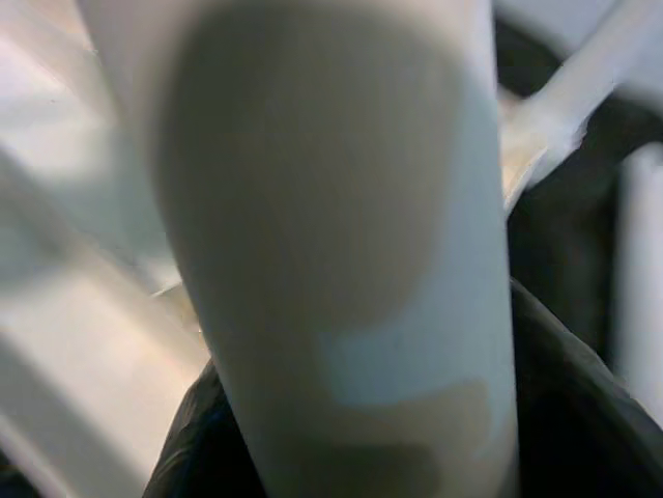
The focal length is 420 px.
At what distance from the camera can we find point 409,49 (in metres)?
0.048

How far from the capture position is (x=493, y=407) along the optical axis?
0.187 ft

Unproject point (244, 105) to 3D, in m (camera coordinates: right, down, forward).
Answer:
(-0.010, -0.016, 0.049)

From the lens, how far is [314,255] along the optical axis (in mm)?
54

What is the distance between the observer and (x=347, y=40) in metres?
0.047

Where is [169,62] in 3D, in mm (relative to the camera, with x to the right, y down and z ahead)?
(-20, -22, 52)

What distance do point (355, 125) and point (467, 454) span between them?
45 millimetres

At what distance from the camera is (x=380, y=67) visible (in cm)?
4.8

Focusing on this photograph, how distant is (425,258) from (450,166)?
0.012m

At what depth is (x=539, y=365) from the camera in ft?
0.201

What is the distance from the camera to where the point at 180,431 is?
0.060 metres

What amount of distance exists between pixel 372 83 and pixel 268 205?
19 mm

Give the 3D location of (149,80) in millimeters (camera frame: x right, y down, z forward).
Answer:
(-23, -21, 54)

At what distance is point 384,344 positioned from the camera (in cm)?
5.5

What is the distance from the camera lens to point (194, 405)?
6.4 cm

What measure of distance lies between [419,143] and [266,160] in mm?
19

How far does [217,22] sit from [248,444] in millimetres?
56

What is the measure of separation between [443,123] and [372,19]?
15 millimetres
